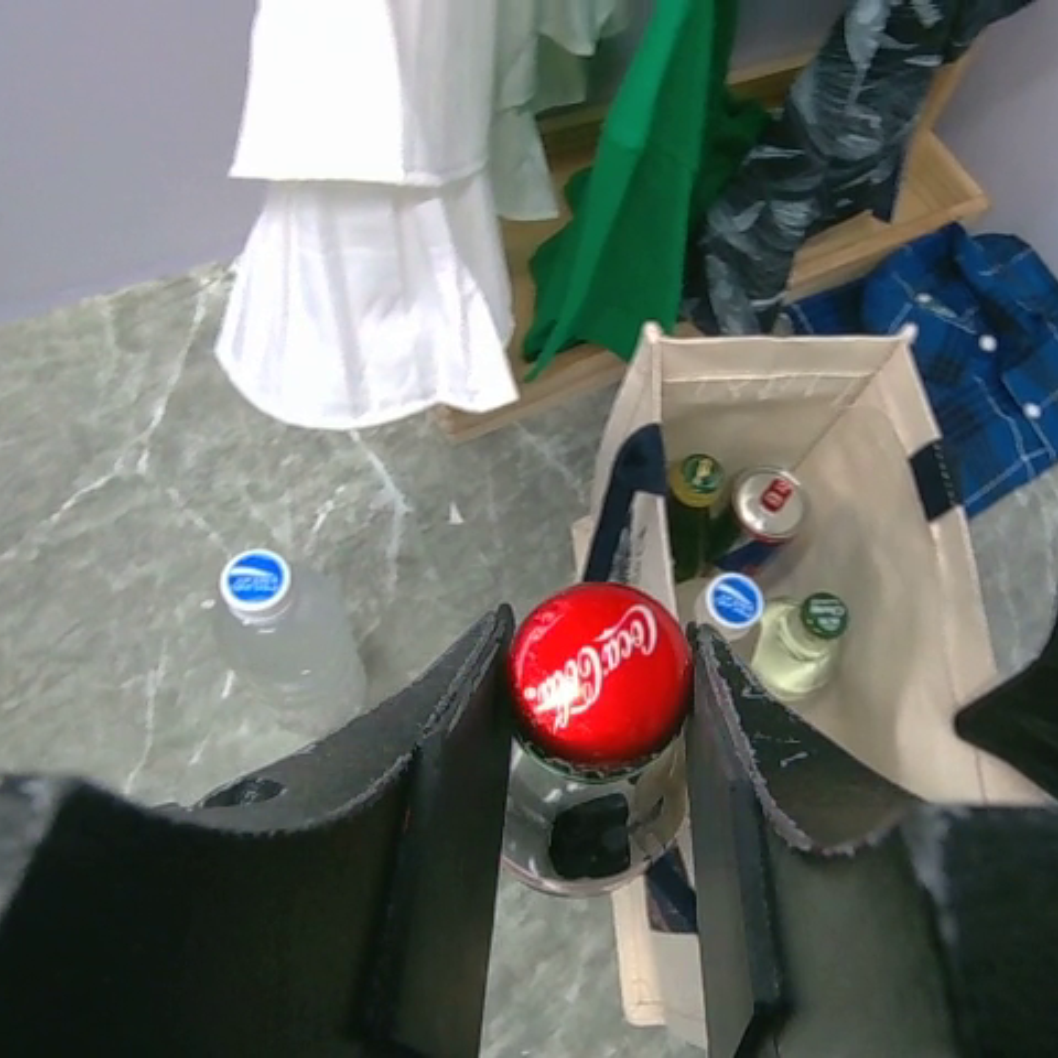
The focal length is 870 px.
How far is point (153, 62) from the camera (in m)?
0.55
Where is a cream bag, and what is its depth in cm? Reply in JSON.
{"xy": [832, 408], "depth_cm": 50.0}
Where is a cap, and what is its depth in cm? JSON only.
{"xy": [602, 662], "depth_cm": 11.9}
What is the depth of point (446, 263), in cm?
33.4
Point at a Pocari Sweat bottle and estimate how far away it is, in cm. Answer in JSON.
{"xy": [283, 627], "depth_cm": 41.0}
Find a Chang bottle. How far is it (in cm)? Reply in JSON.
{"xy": [803, 633], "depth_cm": 48.9}
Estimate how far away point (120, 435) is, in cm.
61.8
